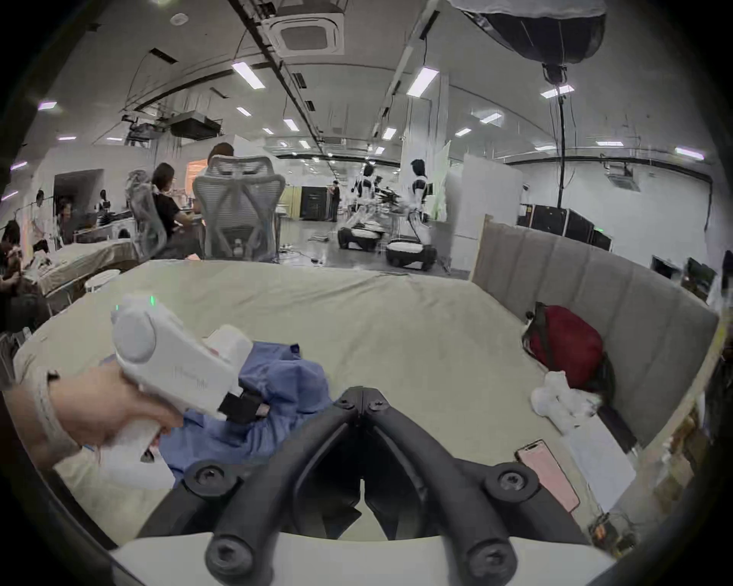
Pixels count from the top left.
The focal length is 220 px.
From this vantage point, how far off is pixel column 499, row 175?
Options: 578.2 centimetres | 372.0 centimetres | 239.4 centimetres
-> 239.4 centimetres
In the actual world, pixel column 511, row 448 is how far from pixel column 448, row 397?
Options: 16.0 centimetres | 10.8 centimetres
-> 16.0 centimetres
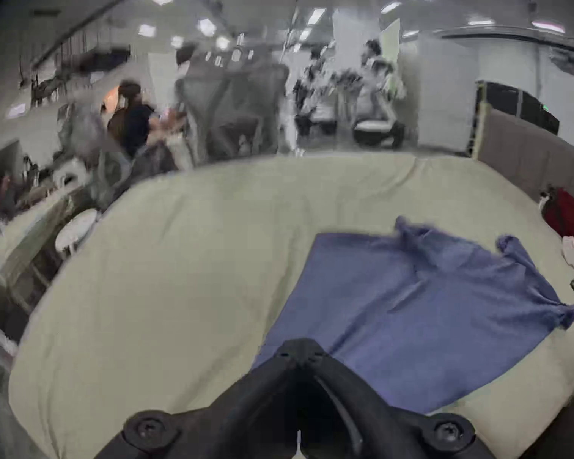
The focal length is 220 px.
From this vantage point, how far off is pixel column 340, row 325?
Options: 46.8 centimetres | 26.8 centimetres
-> 26.8 centimetres
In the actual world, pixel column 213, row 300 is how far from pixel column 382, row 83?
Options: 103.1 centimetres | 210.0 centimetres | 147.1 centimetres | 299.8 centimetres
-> 299.8 centimetres
